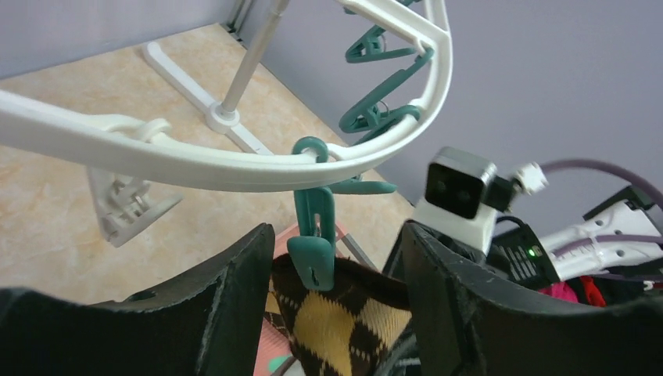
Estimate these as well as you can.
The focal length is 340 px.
What is the distance that the fingertips are from the brown-tan argyle sock seen at <342, 324> in centimeters? 5.2
